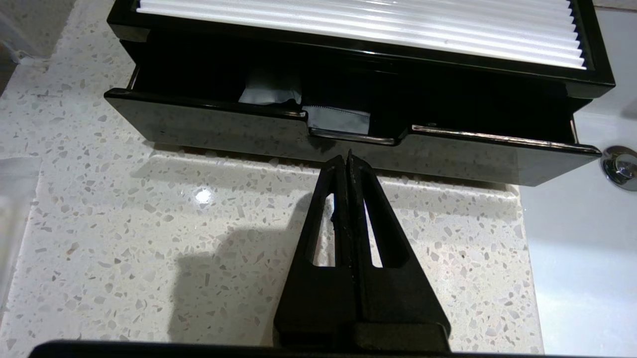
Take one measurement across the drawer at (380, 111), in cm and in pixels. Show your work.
Actual span ≈ 20.1 cm
Edges: (130, 82), (575, 135)
Apparent span = √((575 - 130)² + (135 - 82)²) = 448 px
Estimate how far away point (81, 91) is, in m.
0.196
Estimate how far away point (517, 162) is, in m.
0.151
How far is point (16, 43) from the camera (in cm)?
18.9
